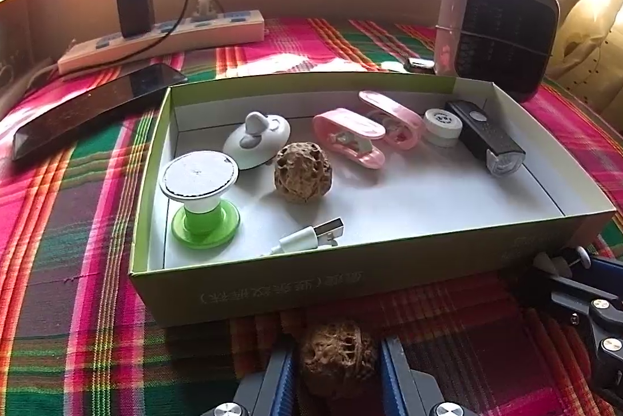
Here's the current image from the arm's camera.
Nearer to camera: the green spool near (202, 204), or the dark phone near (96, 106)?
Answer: the green spool
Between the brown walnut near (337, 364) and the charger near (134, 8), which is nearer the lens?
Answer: the brown walnut
